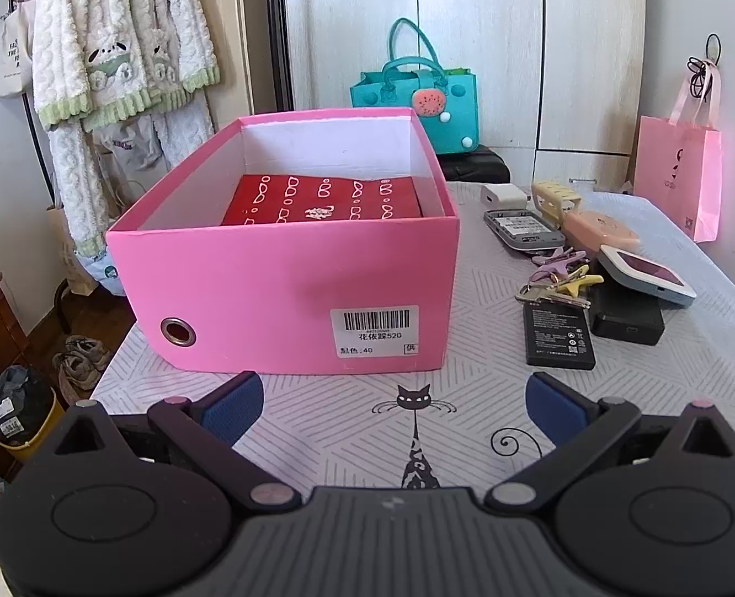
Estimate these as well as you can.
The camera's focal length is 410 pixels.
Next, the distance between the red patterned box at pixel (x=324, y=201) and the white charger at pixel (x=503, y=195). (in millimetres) 200 millimetres.
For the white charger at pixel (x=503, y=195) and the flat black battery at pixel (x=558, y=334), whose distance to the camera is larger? The white charger.
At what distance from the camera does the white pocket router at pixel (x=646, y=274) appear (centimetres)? 29.1 centimetres.
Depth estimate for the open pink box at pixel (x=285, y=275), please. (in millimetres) 217 millimetres.
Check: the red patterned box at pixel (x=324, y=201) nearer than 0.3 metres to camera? No.
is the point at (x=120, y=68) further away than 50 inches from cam No.
